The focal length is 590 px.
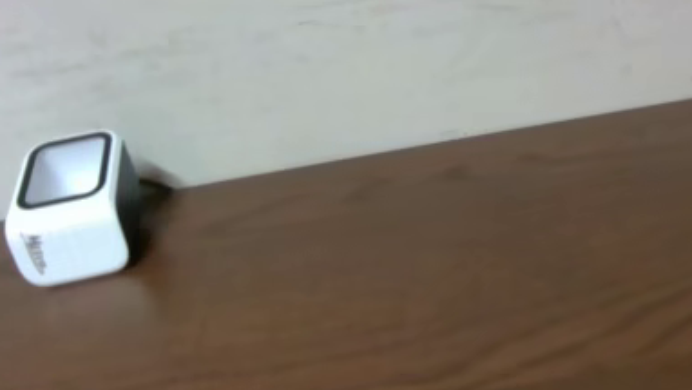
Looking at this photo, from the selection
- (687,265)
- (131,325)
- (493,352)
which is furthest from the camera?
(131,325)

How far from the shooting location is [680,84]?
1.909 feet

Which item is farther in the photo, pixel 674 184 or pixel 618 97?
pixel 618 97

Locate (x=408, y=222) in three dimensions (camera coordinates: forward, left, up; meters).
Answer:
(0.474, -0.051, -0.022)

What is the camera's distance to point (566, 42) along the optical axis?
56.3 cm

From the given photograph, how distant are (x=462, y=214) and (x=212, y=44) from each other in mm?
280

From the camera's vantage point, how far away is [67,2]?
1.787 feet

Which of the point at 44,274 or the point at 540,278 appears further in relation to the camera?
the point at 44,274

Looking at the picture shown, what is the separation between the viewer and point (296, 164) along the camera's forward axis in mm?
615

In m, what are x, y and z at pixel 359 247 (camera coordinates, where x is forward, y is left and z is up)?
(0.454, -0.011, -0.041)

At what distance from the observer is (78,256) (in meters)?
0.480

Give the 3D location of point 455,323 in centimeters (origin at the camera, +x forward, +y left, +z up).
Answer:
(35.5, -6.8, -7.9)

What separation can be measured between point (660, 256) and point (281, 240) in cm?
28.4

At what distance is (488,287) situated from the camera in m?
0.380

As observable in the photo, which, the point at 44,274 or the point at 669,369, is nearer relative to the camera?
the point at 669,369

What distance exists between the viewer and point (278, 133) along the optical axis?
60.0cm

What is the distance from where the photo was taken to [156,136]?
60.1 centimetres

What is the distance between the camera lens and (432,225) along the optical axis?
1.515 feet

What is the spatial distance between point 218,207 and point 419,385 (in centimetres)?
30.9

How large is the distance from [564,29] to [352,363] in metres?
0.393

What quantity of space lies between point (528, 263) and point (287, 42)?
30.8 cm

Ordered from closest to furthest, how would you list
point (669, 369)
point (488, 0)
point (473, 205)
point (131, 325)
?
1. point (669, 369)
2. point (131, 325)
3. point (473, 205)
4. point (488, 0)

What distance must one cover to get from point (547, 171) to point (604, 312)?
194mm
